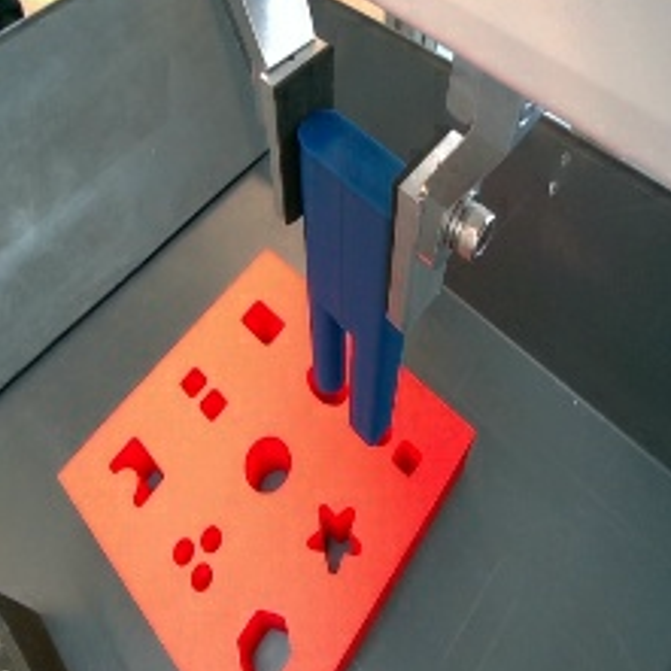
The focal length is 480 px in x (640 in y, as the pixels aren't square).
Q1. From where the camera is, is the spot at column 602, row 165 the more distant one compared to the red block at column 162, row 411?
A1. No.

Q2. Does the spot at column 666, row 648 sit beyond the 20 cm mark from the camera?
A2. Yes.

